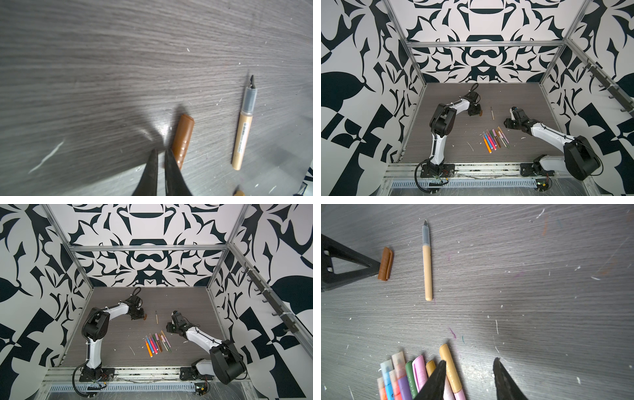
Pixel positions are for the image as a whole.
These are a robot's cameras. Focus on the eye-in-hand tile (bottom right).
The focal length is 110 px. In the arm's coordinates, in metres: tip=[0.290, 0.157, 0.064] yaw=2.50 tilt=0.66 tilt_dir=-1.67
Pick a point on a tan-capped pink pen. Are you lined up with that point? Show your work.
Tan-capped pink pen: pixel (450, 370)
Where the gripper would land if lowered straight down: (484, 347)
Offset right in the image ≈ -0.006 m
Offset up in the image ≈ 0.004 m
Image right, in the arm's axes = (cos(yaw), sin(yaw)) = (cos(2.50), sin(2.50)) = (-0.801, 0.598)
Image up, in the arm's axes = (-sin(yaw), cos(yaw)) = (-0.598, -0.801)
Move = offset right × image right + offset up × image up = -0.006 × (-0.801, 0.598) + 0.004 × (-0.598, -0.801) = (0.002, -0.007) m
Target = tip + move = (0.290, 0.157) + (0.002, -0.007) = (0.292, 0.150) m
Distance to move = √(0.002² + (-0.007)²) = 0.007 m
Lined up (within 0.02 m)? 0.007 < 0.02, so yes
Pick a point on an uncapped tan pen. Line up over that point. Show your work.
Uncapped tan pen: pixel (428, 271)
Where the gripper would land if lowered straight down: (484, 347)
Offset right in the image ≈ -0.084 m
Offset up in the image ≈ 0.101 m
Image right, in the arm's axes = (cos(yaw), sin(yaw)) = (cos(2.50), sin(2.50)) = (-0.801, 0.598)
Image up, in the arm's axes = (-sin(yaw), cos(yaw)) = (-0.598, -0.801)
Move = offset right × image right + offset up × image up = -0.084 × (-0.801, 0.598) + 0.101 × (-0.598, -0.801) = (0.007, -0.131) m
Target = tip + move = (0.290, 0.157) + (0.007, -0.131) = (0.297, 0.026) m
Distance to move = √(0.007² + (-0.131)²) = 0.131 m
Lined up before the move (within 0.02 m)? 0.131 ≥ 0.02, so no
